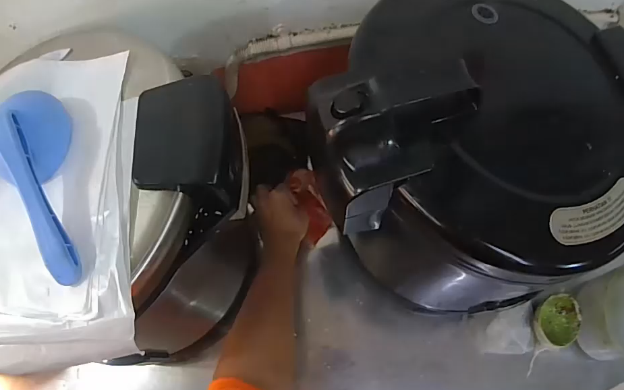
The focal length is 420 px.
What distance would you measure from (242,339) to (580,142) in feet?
1.338

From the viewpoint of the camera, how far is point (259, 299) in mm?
483

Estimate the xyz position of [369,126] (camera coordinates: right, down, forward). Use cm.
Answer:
(4.7, -5.5, 33.1)

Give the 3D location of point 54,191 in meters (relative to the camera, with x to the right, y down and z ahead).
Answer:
(-0.241, -0.005, 0.336)

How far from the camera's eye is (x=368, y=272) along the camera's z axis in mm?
647

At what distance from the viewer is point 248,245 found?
25.25 inches

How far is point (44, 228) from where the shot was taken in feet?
0.944

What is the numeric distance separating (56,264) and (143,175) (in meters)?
0.107

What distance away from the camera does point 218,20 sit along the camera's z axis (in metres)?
0.527

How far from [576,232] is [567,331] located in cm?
37.8

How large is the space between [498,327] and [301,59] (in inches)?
22.15

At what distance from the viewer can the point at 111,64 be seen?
37.7 cm

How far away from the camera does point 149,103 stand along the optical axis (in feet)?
1.168

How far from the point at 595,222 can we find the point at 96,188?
17.75 inches

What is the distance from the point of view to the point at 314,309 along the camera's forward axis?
0.648 m

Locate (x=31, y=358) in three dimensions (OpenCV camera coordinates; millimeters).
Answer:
(-250, 145, 287)

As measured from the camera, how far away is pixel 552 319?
0.592 meters
